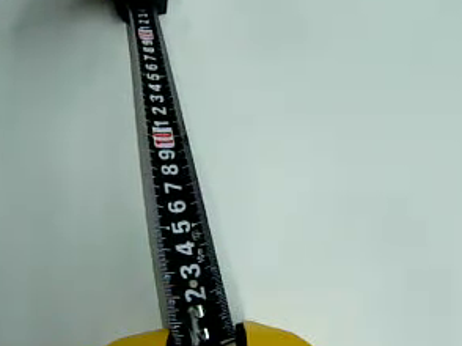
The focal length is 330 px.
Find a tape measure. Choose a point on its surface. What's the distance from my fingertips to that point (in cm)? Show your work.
Where the fingertips would meet: at (214, 314), depth: about 12.5 cm
Tape measure: at (197, 313), depth: about 11.5 cm
Ahead = object depth - fingertip depth = 11.5 - 12.5 = -1.0 cm
Right of the fingertips: about -0.7 cm
Down from the fingertips: about -0.5 cm
Total distance = sqrt(ahead^2 + right^2 + down^2) = sqrt((-1.0)^2 + (-0.7)^2 + (-0.5)^2) = 1.3 cm
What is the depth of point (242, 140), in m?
0.17
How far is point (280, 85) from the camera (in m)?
0.19
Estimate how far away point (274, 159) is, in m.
0.16
